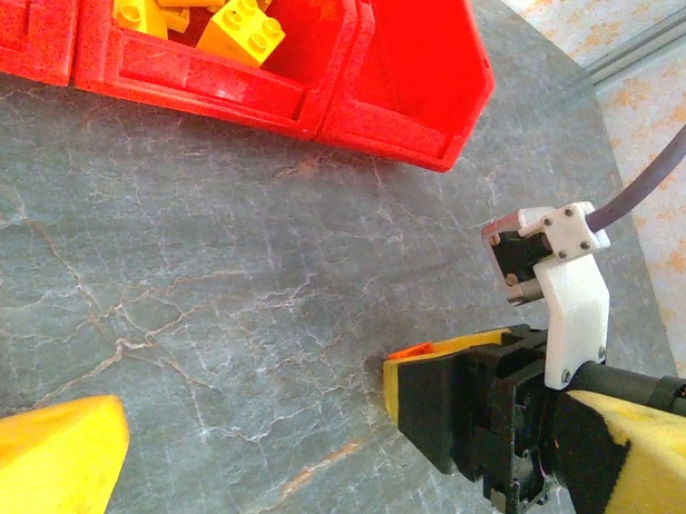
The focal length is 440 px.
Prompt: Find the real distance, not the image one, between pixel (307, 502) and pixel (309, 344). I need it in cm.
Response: It's about 7.8 cm.

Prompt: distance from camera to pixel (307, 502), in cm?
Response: Approximately 21.5 cm.

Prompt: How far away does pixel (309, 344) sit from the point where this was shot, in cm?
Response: Roughly 24.1 cm.

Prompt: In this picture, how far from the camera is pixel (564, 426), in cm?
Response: Pixel (564, 426) sits about 9.2 cm away.

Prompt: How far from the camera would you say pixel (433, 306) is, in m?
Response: Around 0.314 m.

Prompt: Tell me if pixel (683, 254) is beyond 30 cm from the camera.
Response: Yes.

